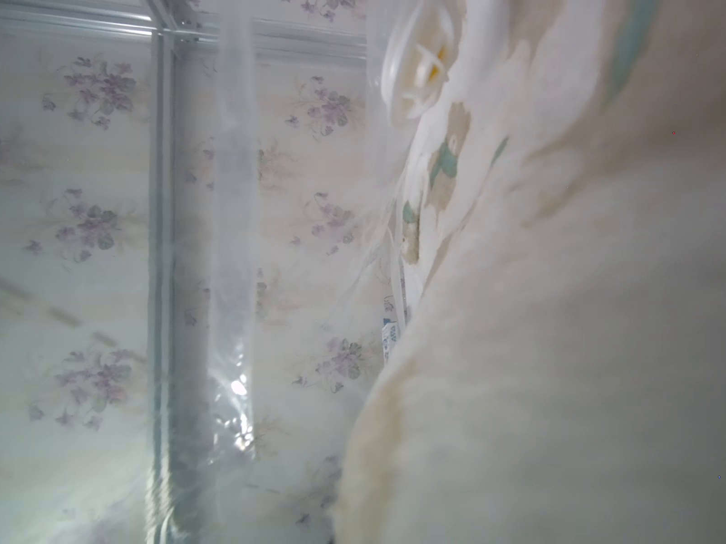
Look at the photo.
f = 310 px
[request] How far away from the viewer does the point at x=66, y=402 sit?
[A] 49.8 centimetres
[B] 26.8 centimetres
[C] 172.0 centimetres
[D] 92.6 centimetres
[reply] A
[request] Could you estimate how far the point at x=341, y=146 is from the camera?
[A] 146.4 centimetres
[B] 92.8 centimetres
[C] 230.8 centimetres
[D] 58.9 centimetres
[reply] D
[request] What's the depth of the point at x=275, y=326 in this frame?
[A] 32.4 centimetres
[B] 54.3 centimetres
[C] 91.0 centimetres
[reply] B
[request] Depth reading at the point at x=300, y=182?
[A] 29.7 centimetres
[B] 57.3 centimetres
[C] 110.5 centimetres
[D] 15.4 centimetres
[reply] B
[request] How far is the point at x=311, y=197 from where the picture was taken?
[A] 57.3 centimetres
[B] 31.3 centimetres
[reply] A
